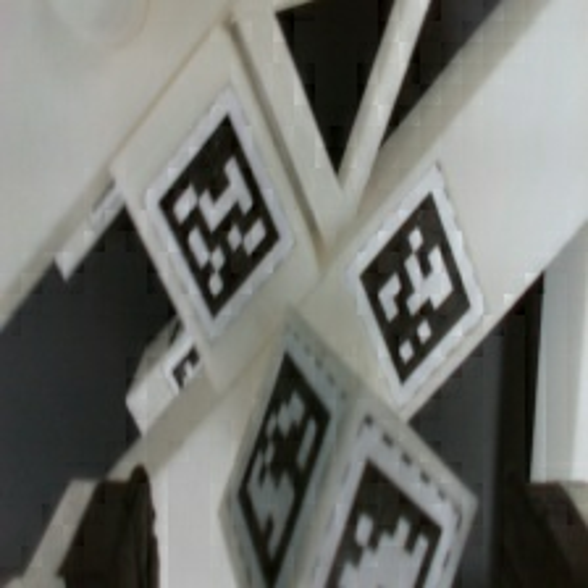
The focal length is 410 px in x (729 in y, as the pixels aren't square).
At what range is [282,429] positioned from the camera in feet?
0.267

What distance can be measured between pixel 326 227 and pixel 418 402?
35 millimetres

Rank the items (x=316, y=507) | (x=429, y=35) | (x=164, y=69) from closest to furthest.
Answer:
(x=316, y=507) → (x=164, y=69) → (x=429, y=35)

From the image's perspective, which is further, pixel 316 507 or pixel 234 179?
pixel 234 179

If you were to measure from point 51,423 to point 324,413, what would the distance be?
18.8 cm

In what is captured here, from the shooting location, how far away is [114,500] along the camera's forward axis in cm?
7.5

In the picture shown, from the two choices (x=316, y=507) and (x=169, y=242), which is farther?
(x=169, y=242)

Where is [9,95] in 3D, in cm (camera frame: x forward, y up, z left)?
(8.9, 2.3, 6.2)

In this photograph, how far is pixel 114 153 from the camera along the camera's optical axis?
0.094m

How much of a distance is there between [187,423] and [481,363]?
16.0 cm

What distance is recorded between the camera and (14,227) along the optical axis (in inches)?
3.76

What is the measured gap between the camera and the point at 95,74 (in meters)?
0.091

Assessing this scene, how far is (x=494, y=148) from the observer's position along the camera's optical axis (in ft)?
0.322

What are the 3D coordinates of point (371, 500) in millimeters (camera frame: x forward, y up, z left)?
(69, -20, -12)

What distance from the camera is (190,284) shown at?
100 mm

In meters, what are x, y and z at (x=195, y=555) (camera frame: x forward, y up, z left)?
(0.112, -0.040, 0.028)

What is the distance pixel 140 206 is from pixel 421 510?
0.071 m

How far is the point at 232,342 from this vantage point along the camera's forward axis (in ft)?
0.339

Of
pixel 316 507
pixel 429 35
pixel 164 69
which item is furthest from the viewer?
pixel 429 35

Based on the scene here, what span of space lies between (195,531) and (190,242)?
1.74 inches

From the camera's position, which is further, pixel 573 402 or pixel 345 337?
pixel 573 402

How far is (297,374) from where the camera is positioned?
0.082 metres

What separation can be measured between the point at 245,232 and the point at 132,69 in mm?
32
